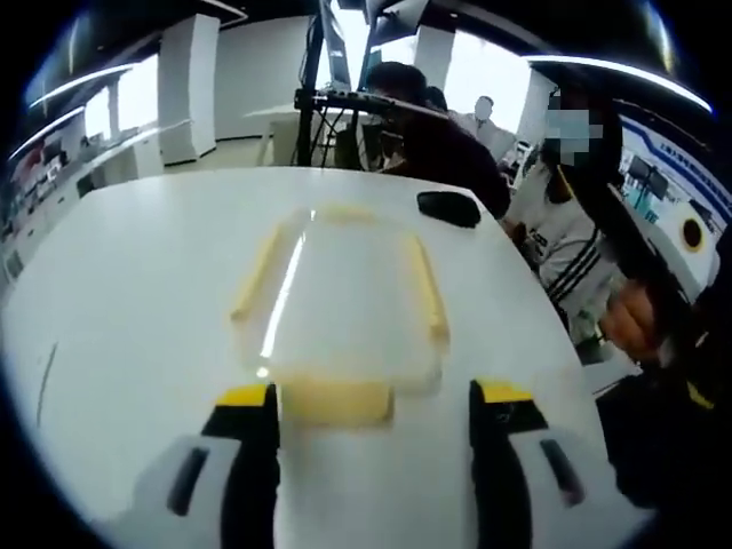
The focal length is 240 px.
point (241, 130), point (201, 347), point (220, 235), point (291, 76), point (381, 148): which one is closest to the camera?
point (201, 347)

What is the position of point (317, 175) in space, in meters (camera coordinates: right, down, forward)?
(-0.090, -0.167, 0.381)

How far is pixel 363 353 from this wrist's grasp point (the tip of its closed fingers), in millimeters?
31

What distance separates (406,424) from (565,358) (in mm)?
173

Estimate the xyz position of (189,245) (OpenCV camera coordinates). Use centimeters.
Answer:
(-20.1, -3.1, 21.1)

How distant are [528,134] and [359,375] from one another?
16.933 ft

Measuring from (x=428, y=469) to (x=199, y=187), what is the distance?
478 millimetres

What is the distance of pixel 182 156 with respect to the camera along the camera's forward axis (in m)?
2.540

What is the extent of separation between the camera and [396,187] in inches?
14.97

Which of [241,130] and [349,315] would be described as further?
[241,130]

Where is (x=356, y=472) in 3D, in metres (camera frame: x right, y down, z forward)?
(-0.007, 0.109, 0.098)

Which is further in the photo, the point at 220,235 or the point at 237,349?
the point at 220,235

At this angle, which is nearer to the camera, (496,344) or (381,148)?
(496,344)

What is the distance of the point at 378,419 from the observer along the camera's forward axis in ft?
0.408

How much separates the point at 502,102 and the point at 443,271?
16.223 ft

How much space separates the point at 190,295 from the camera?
0.165 metres

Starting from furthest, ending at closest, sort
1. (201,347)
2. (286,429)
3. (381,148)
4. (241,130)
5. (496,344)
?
(241,130)
(381,148)
(496,344)
(201,347)
(286,429)

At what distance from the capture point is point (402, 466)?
0.103 m

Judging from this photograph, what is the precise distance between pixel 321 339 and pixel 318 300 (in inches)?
1.40

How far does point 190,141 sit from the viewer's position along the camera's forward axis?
2438 millimetres

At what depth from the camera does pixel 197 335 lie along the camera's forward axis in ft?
0.463

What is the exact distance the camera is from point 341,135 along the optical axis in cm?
163.5

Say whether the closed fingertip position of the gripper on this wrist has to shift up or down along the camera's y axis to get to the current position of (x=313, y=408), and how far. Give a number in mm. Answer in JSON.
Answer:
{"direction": "down", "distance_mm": 29}

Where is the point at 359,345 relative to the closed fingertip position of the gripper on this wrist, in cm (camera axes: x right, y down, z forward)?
(-0.4, -0.1, 3.5)

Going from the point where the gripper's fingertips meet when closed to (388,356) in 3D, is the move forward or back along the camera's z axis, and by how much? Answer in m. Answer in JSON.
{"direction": "forward", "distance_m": 0.032}

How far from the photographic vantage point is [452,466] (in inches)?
4.04

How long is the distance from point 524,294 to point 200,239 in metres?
0.366
